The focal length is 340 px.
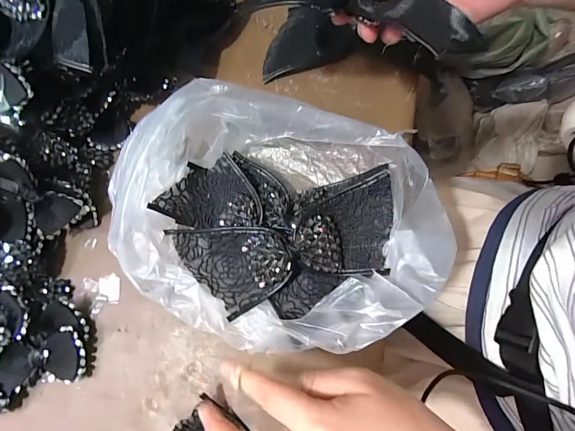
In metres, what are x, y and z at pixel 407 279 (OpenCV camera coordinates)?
(0.100, 0.053, 0.282)

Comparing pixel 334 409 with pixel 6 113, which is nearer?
pixel 334 409

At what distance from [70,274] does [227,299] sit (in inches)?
7.56

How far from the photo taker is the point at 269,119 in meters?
0.320

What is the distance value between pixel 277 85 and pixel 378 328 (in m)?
0.295

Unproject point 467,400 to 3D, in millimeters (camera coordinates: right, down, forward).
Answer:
(200, 206, 377)

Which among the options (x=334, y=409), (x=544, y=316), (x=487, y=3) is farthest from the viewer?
(x=544, y=316)

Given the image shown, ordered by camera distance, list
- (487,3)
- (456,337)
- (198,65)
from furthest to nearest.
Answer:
(198,65), (456,337), (487,3)

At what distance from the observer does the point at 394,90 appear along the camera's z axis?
39.4 centimetres

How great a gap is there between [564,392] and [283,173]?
326mm

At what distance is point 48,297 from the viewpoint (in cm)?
35.2

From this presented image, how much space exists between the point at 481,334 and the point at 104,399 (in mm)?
393

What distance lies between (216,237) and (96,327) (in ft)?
0.543

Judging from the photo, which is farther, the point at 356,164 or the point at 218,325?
the point at 356,164

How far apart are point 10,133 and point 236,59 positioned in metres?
0.263

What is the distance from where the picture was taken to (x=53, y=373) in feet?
1.068

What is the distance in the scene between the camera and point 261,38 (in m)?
0.423

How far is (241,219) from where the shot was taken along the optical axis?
1.088 ft

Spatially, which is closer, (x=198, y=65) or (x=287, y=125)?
(x=287, y=125)

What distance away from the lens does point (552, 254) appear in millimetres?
303

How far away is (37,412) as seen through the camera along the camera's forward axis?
1.082 ft

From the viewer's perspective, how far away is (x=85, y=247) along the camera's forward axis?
1.236ft

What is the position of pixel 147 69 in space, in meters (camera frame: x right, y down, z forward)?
(-0.169, -0.177, 0.401)
